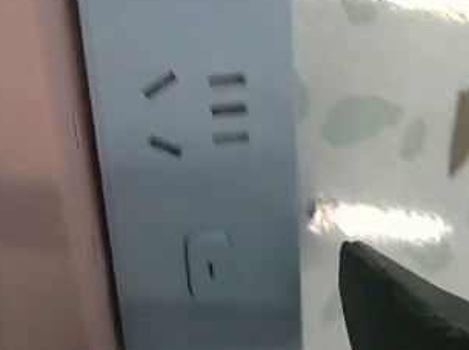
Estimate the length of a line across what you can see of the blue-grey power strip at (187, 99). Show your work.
Actual size ≈ 4.3 cm
Edges: (93, 106), (296, 93)
Size in pixels = sqrt((296 - 93)^2 + (106 - 93)^2) = 203 px
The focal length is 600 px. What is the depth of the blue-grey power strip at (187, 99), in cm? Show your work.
Distance from the camera = focal length * actual size / size in pixels = 600 * 4.3 / 203 = 12.7 cm
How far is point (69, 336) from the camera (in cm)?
12.2
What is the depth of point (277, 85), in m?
0.128
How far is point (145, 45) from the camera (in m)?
0.124
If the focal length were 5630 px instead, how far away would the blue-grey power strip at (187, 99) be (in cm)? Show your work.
Distance from the camera = focal length * actual size / size in pixels = 5630 * 4.3 / 203 = 119.3 cm
